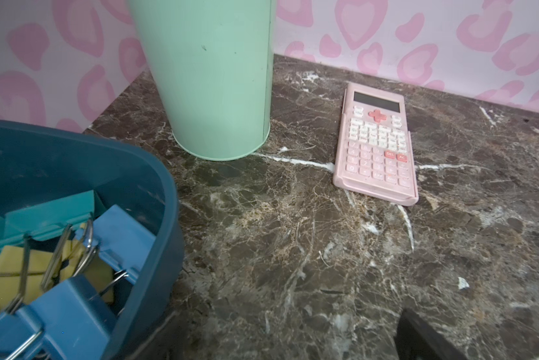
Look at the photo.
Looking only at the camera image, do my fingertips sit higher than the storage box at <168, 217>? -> No
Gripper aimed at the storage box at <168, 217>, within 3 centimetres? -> No
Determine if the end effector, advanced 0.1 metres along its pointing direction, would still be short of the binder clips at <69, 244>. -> No
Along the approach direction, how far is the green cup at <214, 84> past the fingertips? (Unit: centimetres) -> 11.0 centimetres
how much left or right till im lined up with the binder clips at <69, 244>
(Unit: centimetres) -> 14.7 centimetres to the left
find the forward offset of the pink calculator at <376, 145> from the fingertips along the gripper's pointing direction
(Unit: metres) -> 0.168 metres
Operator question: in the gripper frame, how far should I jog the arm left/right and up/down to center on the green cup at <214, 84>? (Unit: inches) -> 2.1 inches to the left and 3.3 inches up
